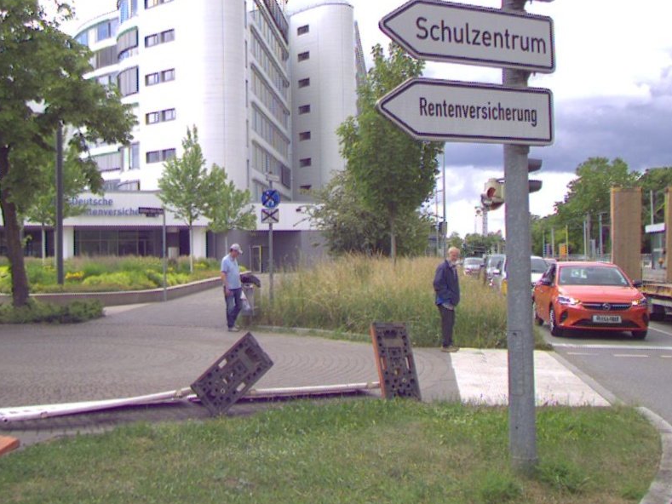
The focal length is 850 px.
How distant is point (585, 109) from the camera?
559 cm

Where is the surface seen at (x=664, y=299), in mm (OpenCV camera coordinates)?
(7285, 1028, 20765)

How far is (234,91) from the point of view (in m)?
69.0

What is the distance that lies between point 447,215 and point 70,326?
28.0m

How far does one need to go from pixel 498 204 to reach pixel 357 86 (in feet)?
42.0

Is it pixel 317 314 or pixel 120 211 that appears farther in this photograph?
pixel 120 211

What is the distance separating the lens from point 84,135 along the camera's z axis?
1876cm

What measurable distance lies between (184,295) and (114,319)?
32.1ft

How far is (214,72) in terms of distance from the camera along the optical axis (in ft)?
223

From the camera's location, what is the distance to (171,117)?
69.9m

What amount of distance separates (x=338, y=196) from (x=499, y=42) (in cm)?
3805

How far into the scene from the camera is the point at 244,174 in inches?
2743

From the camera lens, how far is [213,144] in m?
68.0

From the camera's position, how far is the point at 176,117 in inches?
2736

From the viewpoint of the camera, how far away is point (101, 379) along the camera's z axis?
33.0ft

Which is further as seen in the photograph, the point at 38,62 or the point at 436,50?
the point at 38,62

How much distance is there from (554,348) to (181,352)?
5857 mm

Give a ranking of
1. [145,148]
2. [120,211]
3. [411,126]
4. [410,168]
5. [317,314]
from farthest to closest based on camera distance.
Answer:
[145,148]
[120,211]
[410,168]
[317,314]
[411,126]

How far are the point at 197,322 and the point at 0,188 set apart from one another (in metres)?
6.14

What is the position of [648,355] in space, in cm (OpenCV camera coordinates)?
(474, 153, 1418)

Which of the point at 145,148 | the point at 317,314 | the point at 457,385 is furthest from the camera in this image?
the point at 145,148

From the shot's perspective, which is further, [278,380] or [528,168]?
[528,168]

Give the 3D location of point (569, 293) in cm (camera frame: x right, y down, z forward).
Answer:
(444, 76, 1752)
